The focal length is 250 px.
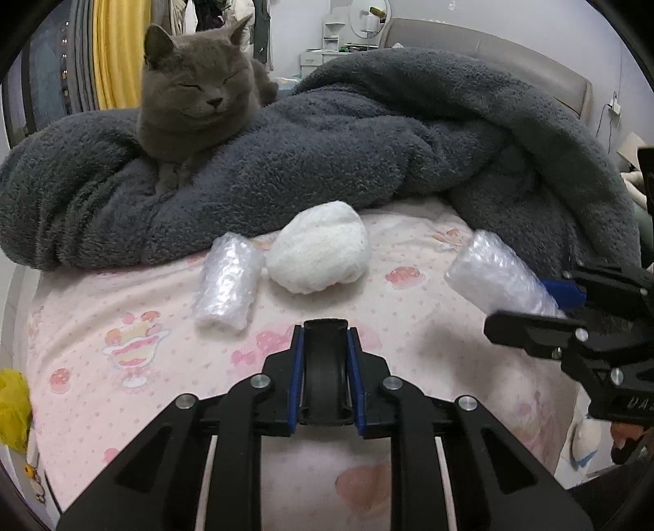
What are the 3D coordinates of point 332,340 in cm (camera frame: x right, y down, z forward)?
(0.3, 3.1, 11.0)

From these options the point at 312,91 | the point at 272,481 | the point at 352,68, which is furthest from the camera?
the point at 312,91

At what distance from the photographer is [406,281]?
0.590ft

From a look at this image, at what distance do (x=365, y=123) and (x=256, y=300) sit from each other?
0.191 m

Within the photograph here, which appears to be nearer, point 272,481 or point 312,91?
point 272,481

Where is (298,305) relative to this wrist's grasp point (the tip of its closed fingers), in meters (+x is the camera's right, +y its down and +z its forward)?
(-0.017, -0.012, 0.032)

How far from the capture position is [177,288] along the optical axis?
16.0 centimetres

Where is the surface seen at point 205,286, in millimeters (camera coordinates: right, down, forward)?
(-73, 10, 141)

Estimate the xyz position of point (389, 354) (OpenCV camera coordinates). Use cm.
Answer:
(3.8, 4.9, 13.9)

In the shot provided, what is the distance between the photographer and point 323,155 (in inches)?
7.39

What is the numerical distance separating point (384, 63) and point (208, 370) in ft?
1.143

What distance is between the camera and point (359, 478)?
87 millimetres

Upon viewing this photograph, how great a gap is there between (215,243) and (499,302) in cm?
16.7

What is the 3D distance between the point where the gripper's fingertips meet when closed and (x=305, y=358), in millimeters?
27

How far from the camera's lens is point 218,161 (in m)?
0.185

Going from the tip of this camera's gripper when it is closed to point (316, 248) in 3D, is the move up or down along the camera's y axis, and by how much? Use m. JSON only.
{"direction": "up", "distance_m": 0.048}

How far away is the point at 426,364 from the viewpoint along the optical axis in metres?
0.134

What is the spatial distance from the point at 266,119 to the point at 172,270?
166 mm

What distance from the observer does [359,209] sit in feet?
0.794

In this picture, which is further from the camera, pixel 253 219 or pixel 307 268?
pixel 253 219

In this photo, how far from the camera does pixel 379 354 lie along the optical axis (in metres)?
0.139

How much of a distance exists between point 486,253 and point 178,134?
246mm

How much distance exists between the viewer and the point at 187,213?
0.565ft

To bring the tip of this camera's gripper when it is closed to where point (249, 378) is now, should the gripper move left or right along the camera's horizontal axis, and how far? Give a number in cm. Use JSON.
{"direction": "left", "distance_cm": 2.6}

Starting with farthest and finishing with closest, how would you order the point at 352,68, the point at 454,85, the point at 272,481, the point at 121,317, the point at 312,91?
the point at 312,91 → the point at 352,68 → the point at 454,85 → the point at 121,317 → the point at 272,481

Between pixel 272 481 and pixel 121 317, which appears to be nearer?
pixel 272 481

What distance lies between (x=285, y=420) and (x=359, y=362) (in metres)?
0.038
